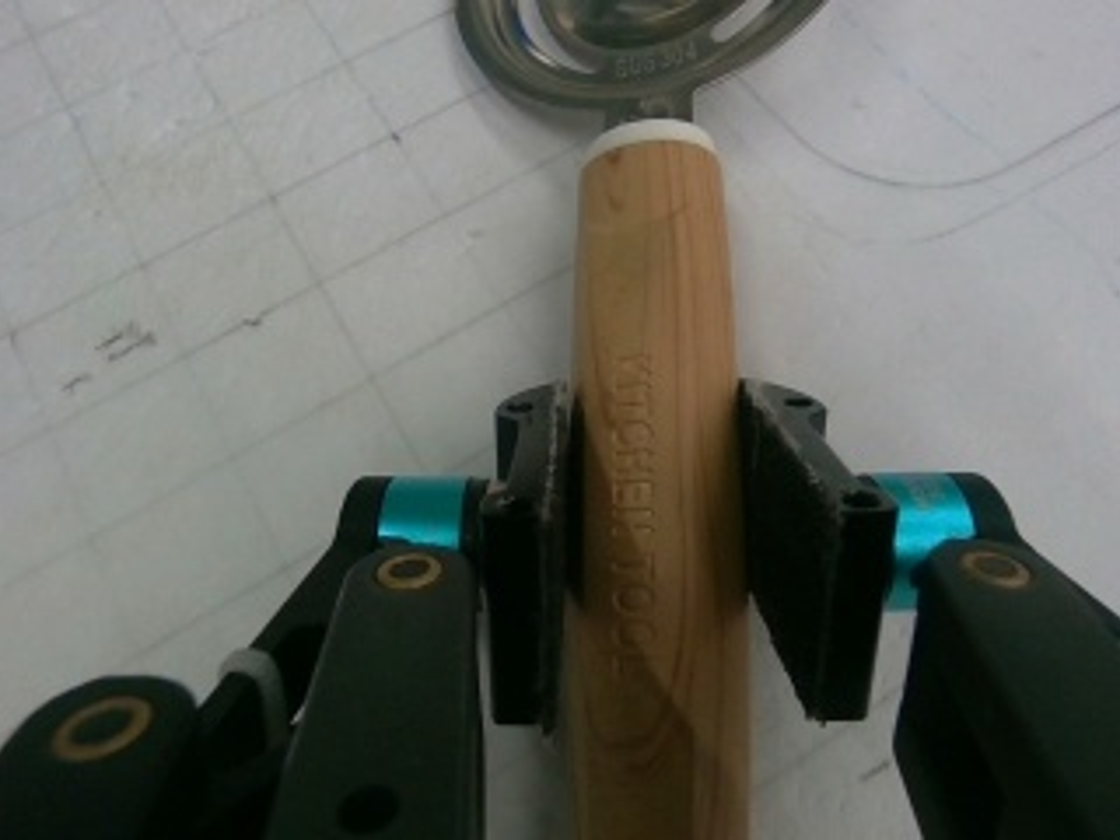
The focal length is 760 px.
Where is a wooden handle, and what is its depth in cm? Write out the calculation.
Pixel: (659, 631)
Edges: (582, 481), (736, 481)
Apparent span = 736 − 582 = 154 px
Actual span ≈ 1.7 cm
Depth = focal length × actual span / apparent span = 760 × 1.7 / 154 = 8.4 cm
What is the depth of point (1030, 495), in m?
0.106
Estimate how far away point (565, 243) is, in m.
0.122
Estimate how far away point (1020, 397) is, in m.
0.111
